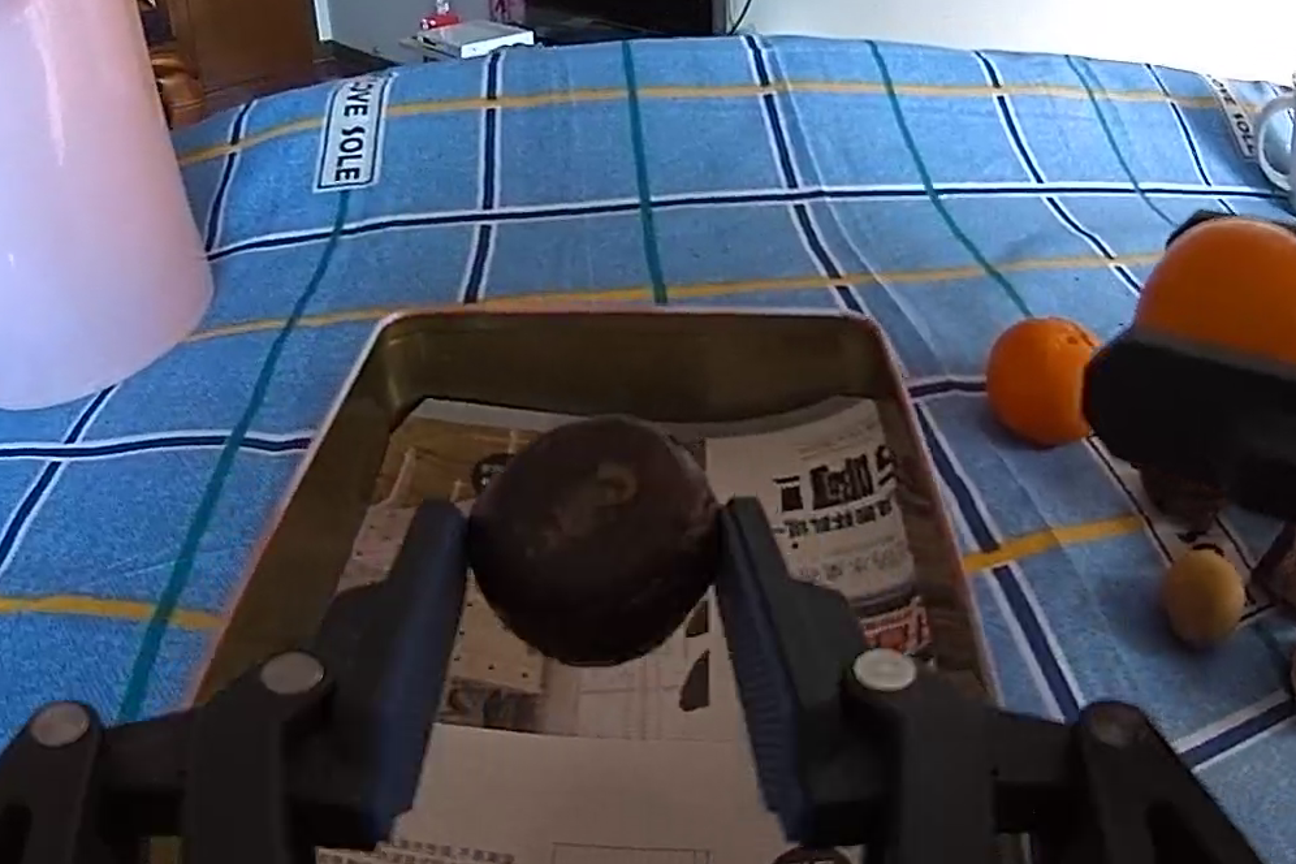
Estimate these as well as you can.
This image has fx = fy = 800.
Query: So the gripper opens to 3 inches. Is the dark brown round fruit located at [592, 543] too wide for it?
A: No B: Yes
Result: A
Query: Looking at the picture, would you say the tall pink kettle is left or right of the dark brown round fruit located at [592, 543]?
A: left B: right
Result: A
Query: Starting at the dark brown round fruit located at [592, 543] in the picture, would you move down or up to reach the tall pink kettle?
A: down B: up
Result: B
Query: The dark brown round fruit located at [592, 543] is the target. Does the tall pink kettle need to go farther from the camera or closer to it to reach it? Select one.
A: closer B: farther
Result: A
